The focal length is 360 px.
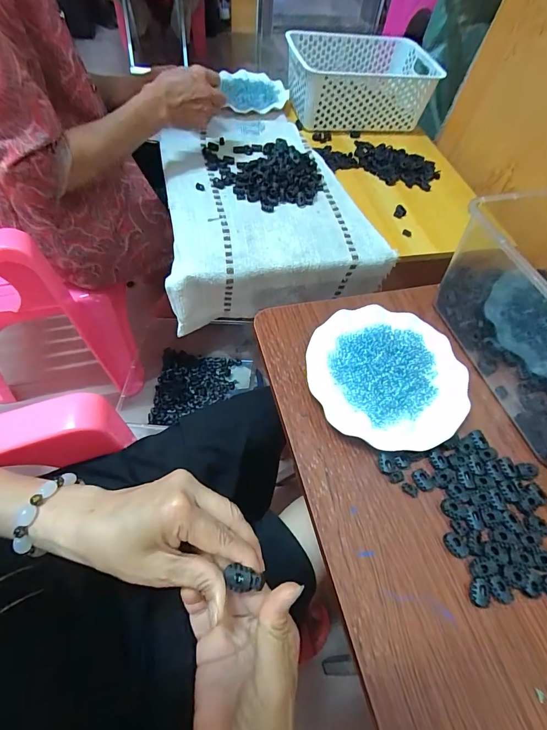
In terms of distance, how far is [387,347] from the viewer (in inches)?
16.89

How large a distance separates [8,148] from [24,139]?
0.023m

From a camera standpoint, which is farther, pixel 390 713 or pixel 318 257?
pixel 318 257

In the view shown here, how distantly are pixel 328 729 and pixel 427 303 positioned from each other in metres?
0.738

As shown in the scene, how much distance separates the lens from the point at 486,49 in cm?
70.0

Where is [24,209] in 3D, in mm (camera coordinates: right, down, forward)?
(-399, -249, 572)

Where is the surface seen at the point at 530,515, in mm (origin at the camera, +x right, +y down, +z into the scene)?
(257, 150, 357)

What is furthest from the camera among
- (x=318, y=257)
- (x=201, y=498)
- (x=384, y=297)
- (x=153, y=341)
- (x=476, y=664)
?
(x=153, y=341)

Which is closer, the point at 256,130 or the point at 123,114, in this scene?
the point at 123,114

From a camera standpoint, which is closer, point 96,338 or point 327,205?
point 327,205

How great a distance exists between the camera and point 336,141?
0.790 metres

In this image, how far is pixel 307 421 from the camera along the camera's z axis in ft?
1.301

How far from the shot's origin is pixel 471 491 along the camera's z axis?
364 millimetres

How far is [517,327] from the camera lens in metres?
0.463

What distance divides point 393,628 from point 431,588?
0.166 ft

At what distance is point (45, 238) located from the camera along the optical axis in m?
0.605

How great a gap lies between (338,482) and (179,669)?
0.228 metres

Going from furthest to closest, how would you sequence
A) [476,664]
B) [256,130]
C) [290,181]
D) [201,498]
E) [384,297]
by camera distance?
[256,130]
[290,181]
[384,297]
[476,664]
[201,498]

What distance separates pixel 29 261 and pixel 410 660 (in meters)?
0.676

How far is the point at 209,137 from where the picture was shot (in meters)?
0.720

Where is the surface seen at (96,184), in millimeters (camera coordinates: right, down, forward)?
(-307, -312, 616)

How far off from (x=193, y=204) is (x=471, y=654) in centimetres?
67.0

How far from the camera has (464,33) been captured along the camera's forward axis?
2.585 ft
